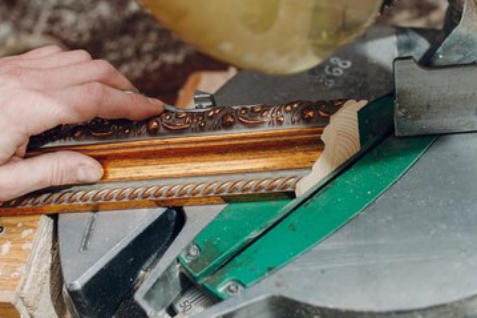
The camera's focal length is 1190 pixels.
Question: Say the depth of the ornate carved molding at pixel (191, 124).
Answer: 0.824 m

